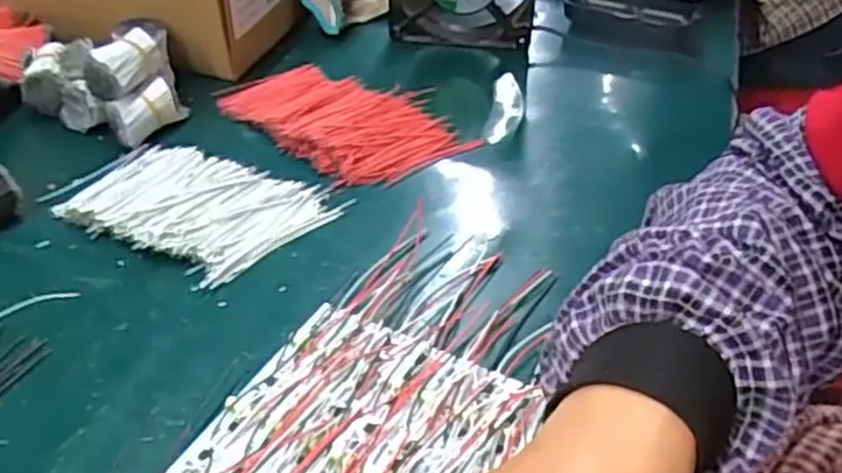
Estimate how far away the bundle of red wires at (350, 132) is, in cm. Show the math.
Endpoints: (220, 92), (475, 148)
True size ≈ 18.2 cm
Size in pixels = sqrt((475 - 220)^2 + (148 - 92)^2) = 261 px
Focal length ≈ 770 px
Distance = focal length * true size / size in pixels = 770 * 18.2 / 261 = 53.7 cm
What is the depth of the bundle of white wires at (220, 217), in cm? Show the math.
Endpoints: (51, 210), (354, 201)
True size ≈ 18.1 cm
Size in pixels = sqrt((354 - 51)^2 + (210 - 201)^2) = 303 px
Distance = focal length * true size / size in pixels = 770 * 18.1 / 303 = 46.0 cm
